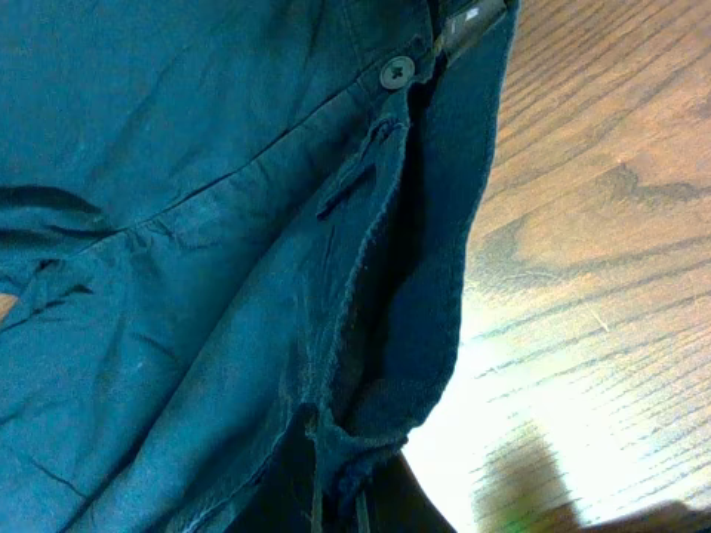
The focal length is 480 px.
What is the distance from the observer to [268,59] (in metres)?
0.269

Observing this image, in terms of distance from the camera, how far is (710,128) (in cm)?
24.7

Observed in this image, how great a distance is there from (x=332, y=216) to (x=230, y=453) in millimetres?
168

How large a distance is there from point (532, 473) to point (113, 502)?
28.0cm

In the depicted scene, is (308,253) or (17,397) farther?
(17,397)

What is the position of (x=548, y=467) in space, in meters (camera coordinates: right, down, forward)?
(0.114, 0.118, 0.287)

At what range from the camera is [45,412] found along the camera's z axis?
33.1 centimetres

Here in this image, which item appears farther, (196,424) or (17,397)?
(17,397)

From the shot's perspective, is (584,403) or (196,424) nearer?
(584,403)

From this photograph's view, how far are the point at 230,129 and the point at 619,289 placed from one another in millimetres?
236

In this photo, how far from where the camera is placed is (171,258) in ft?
0.978

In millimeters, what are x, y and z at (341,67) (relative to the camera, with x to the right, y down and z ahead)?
(-8, -111, 268)

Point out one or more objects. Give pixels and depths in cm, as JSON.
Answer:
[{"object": "button", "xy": [396, 70], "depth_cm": 26.1}]

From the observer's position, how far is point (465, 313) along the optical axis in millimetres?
279

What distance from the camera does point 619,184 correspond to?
25.7 centimetres

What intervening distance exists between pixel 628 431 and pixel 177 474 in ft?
0.921

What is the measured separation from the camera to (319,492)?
0.210 feet

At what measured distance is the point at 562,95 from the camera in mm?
254
